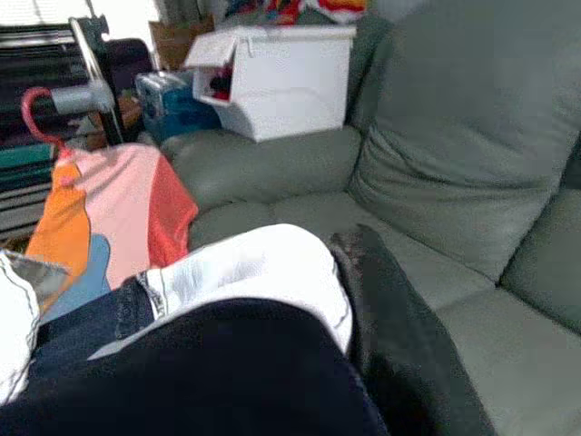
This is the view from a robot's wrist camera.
Weighing the spot at pixel [211, 181] against the spot at pixel [496, 182] for camera distance, the nearer is the spot at pixel [496, 182].
Weighing the spot at pixel [487, 138] against the spot at pixel [96, 102] for camera distance, the nearer is the spot at pixel [96, 102].
Weighing the spot at pixel [356, 141] against the spot at pixel [446, 267] for camera distance, the nearer is the spot at pixel [446, 267].
The spot at pixel [542, 123] lies at roughly 25.9 inches from the camera.
The vector from the spot at pixel [487, 138] to the spot at pixel [446, 267] has a length of 10.5 inches.
